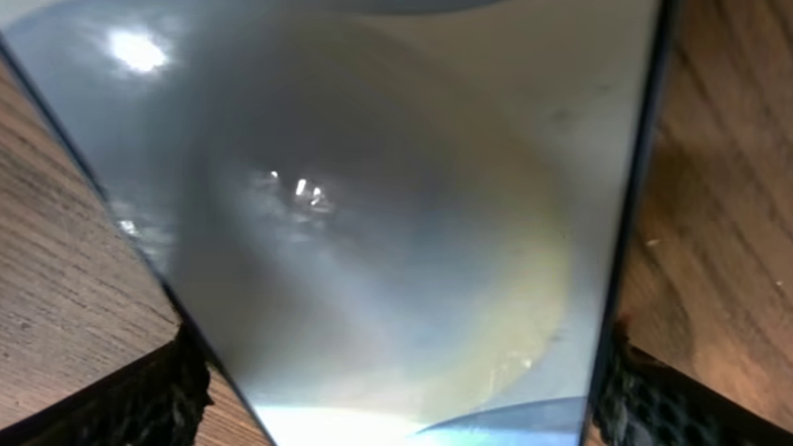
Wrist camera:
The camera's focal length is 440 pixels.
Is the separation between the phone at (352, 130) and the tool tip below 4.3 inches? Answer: Yep.
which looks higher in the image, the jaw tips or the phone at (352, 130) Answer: The phone at (352, 130).
